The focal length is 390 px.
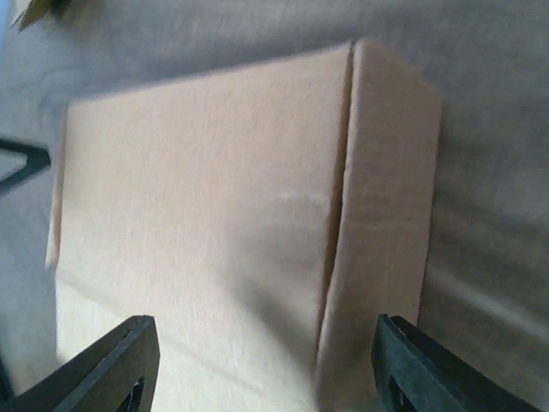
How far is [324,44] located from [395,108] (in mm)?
74

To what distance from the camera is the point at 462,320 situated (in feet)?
0.394

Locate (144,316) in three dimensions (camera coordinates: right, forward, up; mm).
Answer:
(-31, 90, -26)

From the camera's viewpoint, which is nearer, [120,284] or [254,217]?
[254,217]

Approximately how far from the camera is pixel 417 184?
0.114 meters

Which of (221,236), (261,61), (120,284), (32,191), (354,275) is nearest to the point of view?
(354,275)

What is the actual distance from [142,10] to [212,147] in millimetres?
200

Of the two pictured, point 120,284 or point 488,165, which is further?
point 120,284

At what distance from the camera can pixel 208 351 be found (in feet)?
0.388

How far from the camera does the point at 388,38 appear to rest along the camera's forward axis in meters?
0.141

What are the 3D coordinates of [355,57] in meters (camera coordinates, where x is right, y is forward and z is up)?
(0.019, 0.088, 0.034)

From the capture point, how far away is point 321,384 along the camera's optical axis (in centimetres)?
9.1

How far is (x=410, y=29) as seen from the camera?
136mm

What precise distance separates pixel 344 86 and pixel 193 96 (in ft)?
0.191

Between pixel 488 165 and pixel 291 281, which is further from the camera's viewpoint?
pixel 488 165

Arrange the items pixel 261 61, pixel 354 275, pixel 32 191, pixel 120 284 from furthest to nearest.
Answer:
pixel 32 191
pixel 261 61
pixel 120 284
pixel 354 275

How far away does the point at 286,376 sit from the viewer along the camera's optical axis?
0.317ft

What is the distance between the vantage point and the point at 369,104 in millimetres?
91

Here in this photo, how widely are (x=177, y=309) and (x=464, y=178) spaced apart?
103mm

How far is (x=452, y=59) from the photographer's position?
12.6 centimetres

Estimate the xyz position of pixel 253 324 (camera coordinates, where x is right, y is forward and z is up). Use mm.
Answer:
(-6, 105, -32)

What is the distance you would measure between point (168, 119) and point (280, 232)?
6.5cm

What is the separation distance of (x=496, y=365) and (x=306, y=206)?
7.6 cm
